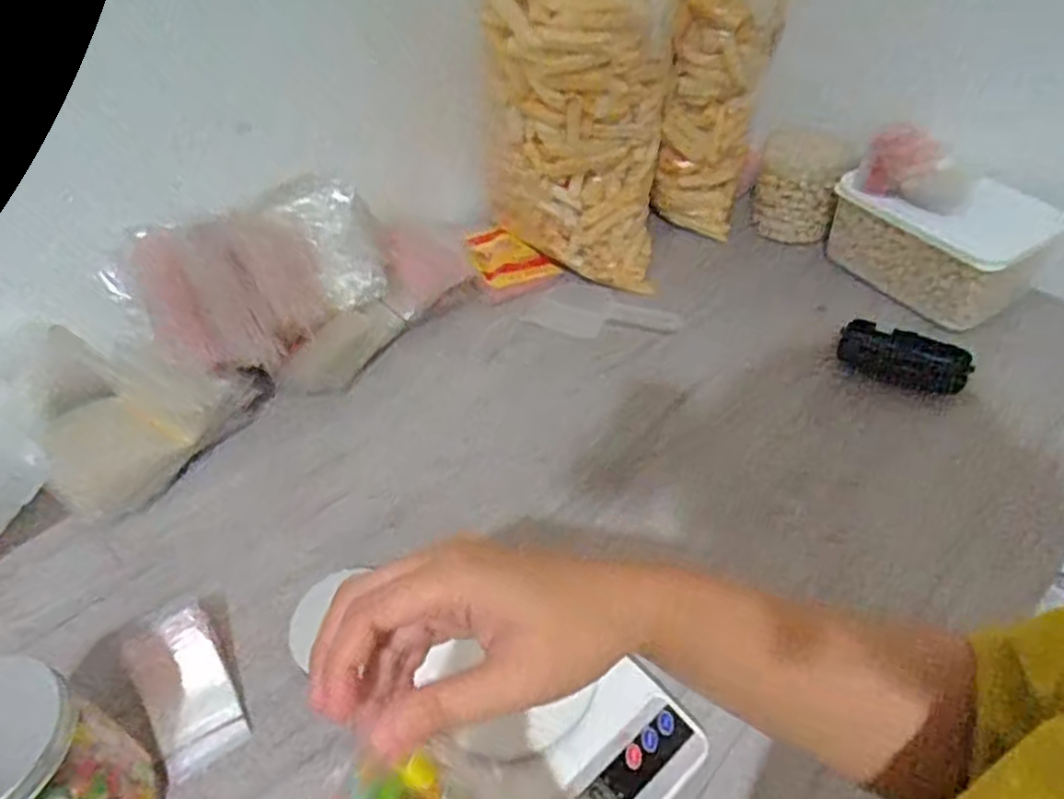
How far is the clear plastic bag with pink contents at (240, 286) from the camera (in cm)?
63.2
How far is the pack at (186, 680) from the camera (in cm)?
48.7
